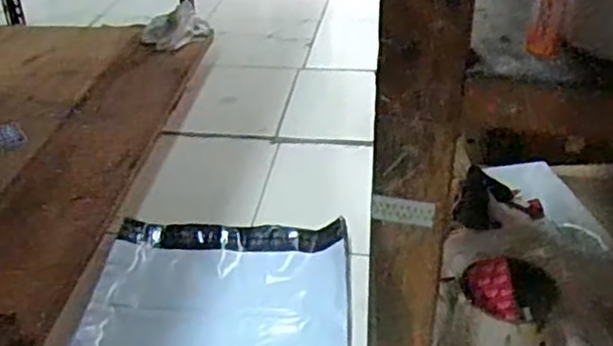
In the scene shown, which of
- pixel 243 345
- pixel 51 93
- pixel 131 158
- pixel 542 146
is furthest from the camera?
pixel 51 93

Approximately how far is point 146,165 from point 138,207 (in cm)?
13.3

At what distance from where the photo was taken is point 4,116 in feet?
4.188

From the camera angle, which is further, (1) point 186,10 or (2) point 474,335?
(1) point 186,10

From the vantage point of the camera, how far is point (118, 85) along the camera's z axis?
1.415 meters

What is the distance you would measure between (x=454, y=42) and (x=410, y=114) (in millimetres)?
55

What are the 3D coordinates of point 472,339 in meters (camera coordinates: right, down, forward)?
(0.142, 0.142, 0.577)

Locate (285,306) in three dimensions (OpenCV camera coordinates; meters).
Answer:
(-0.027, 0.170, 0.851)

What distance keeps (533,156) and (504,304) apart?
1.304 feet

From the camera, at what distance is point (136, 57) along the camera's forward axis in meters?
1.524

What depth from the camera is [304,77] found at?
1451mm

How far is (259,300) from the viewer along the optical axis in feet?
2.841

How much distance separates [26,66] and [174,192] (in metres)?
0.621

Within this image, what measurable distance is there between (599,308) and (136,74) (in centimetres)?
109.5

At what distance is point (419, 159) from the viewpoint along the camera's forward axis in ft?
1.496

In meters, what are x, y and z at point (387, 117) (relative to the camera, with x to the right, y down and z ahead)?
(0.054, -0.037, 0.446)

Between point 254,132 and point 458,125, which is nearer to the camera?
point 458,125

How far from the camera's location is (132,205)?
103.2 centimetres

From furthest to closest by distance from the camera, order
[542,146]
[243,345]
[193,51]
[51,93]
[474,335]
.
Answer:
[193,51] → [51,93] → [542,146] → [243,345] → [474,335]

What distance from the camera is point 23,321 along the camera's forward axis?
32.68 inches

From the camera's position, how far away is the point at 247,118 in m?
1.306

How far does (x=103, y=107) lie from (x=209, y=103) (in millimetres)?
213

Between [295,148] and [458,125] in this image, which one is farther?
[295,148]
